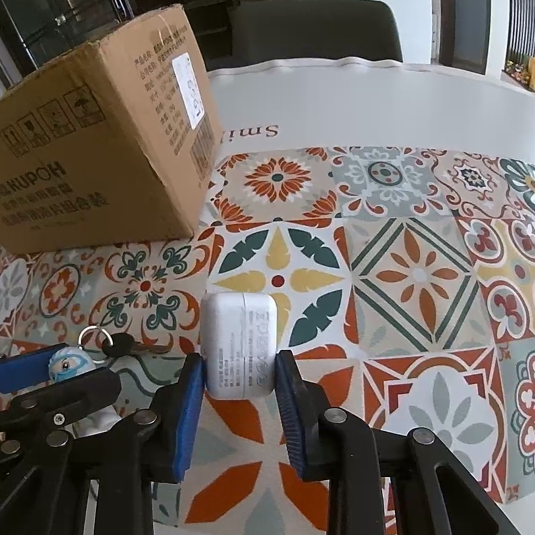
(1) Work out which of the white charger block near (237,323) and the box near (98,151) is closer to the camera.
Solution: white charger block
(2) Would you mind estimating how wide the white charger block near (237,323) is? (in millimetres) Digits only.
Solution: 29
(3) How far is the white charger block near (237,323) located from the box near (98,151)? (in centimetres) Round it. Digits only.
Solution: 12
